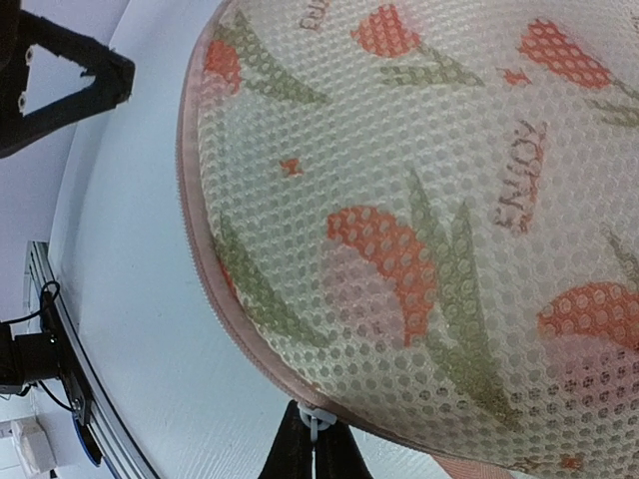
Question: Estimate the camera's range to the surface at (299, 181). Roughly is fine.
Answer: 0.08 m from the camera.

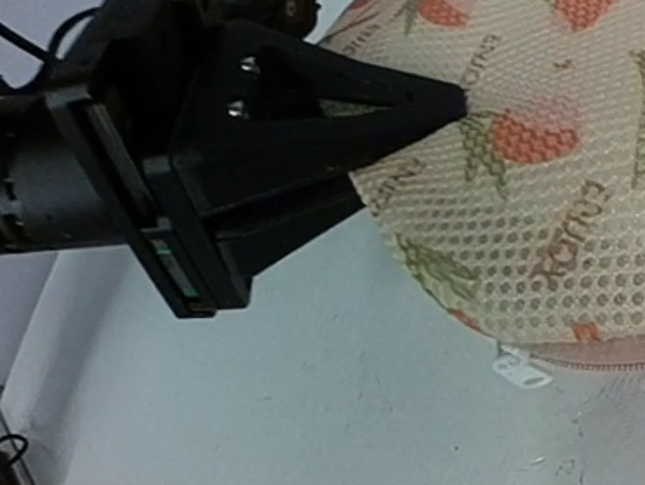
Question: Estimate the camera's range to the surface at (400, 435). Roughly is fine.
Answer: 0.26 m from the camera.

